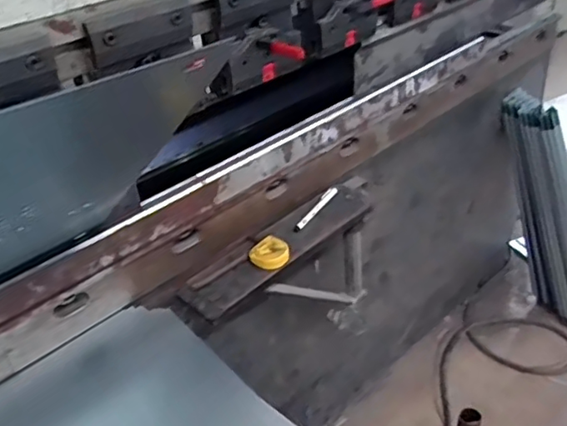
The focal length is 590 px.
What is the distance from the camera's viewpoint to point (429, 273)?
170.2cm

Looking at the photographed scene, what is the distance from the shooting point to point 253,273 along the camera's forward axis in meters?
1.010

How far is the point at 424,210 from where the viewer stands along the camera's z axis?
1492 millimetres

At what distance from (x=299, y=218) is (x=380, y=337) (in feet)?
1.922

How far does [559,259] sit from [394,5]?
1058 mm

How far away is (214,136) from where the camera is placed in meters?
1.225

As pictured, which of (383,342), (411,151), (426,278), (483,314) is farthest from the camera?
(483,314)

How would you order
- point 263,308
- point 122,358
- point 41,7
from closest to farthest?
1. point 41,7
2. point 122,358
3. point 263,308

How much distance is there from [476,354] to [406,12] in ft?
3.364

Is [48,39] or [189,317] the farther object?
[189,317]

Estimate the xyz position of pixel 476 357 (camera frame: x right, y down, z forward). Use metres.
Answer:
(0.561, 0.419, 1.709)

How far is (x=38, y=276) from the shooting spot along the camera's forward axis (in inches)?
30.51

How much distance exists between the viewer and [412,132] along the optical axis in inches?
51.71

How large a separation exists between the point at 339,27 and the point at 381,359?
0.891 metres

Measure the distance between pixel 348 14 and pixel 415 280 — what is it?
0.835 metres

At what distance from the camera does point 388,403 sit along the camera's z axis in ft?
4.979

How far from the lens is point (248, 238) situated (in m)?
1.053

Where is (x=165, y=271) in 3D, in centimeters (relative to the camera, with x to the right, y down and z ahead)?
(-18.9, 9.3, 94.0)

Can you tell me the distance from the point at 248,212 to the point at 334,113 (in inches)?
9.97

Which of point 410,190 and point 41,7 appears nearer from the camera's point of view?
point 41,7

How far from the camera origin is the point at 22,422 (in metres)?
0.758

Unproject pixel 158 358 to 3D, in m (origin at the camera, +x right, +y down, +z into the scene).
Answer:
(-0.174, 0.202, 0.814)

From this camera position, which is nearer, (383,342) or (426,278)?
(383,342)
